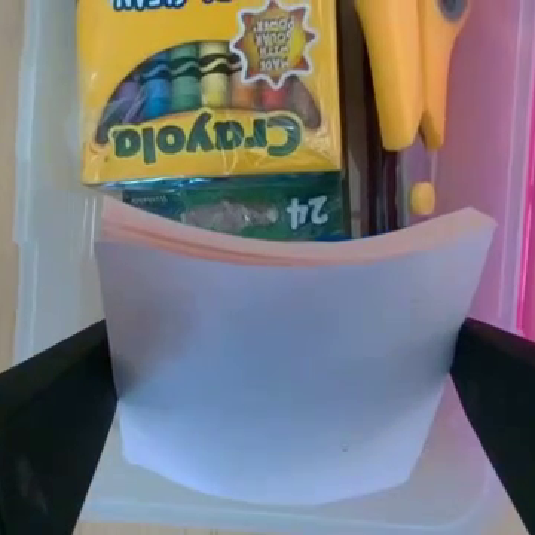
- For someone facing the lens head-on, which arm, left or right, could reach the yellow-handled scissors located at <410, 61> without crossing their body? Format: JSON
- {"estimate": "left"}
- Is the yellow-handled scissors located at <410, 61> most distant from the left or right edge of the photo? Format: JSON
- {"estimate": "left"}
